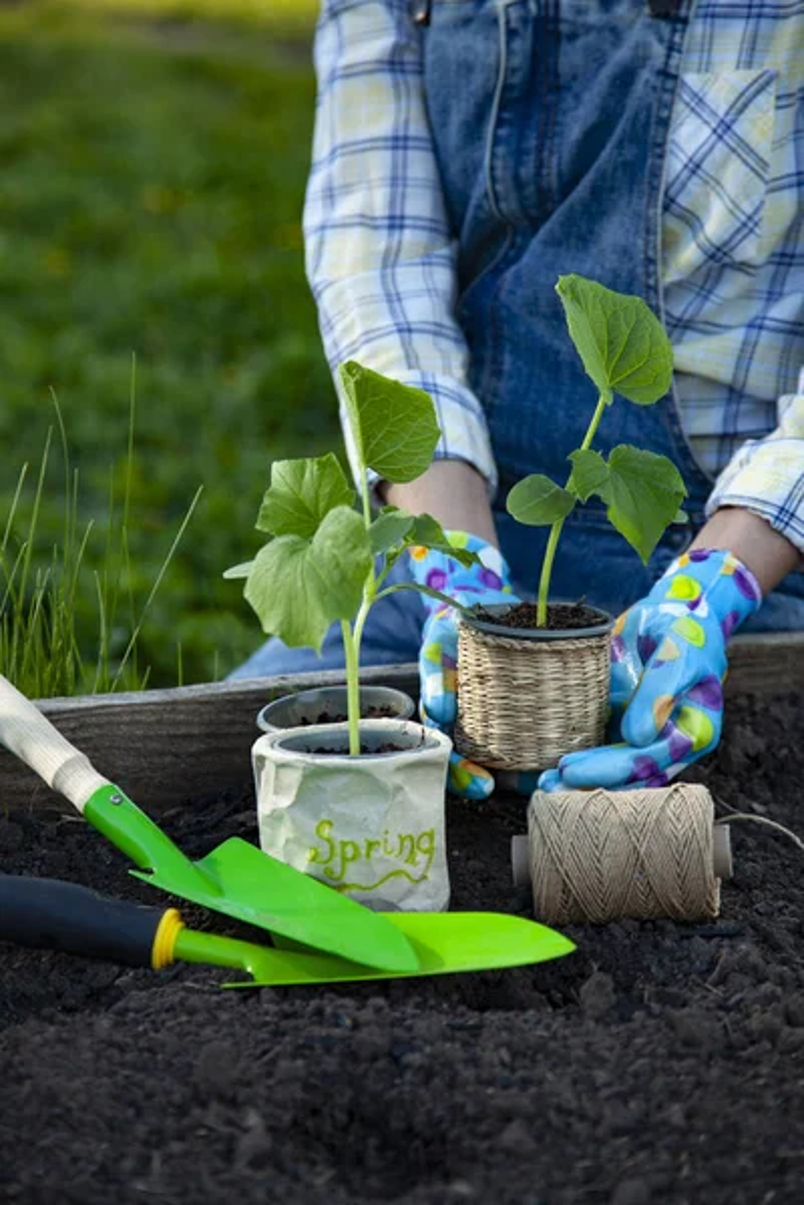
Prompt: What's the 3D distance the gardening glove at x=447, y=639 to the white fabric pot at x=358, y=810 (cm)? Just the number.
Response: 19.2

Prompt: From the camera, how far is the gardening glove at x=447, y=639 (cm)? Just the number.
Response: 132.7

Prompt: If I drew a straight line from the wicker basket pot at x=531, y=691 to the metal shovel blade at x=423, y=936, how long would it be (cm)? Just the number.
Response: 16.8

Prompt: How far away from the viewer does the spot at x=242, y=890 sit (cm)? Just the number.
Response: 116.2

Prompt: The white fabric pot at x=358, y=810 — depth (cm)? Just the number.
Response: 115.8

Prompt: In this picture, how far from the camera is the young plant sprout at x=344, y=527 (cm)? Just the number.
Response: 110.7

Prompt: How far off is the spot at x=495, y=742 from the young plant sprout at x=344, y=527 (cm)? Just the number.
Response: 20.9

Prompt: Depth reading at the metal shovel blade at x=423, y=936 (cm)? Just the number.
Response: 113.7

